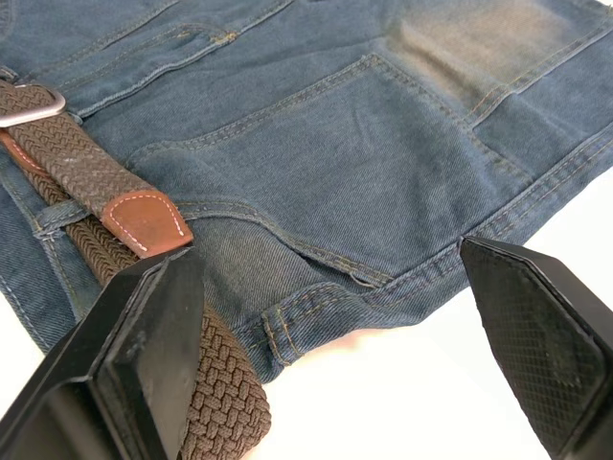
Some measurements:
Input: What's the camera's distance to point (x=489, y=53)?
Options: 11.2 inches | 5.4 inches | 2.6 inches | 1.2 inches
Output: 11.2 inches
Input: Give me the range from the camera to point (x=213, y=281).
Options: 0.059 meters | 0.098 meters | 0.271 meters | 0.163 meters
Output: 0.163 meters
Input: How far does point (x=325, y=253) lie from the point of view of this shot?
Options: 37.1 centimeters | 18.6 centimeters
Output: 18.6 centimeters
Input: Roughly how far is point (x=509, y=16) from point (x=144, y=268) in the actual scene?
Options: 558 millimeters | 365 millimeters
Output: 365 millimeters
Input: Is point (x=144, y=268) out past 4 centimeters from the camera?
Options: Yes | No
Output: Yes
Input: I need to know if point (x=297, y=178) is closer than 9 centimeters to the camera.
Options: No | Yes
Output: No
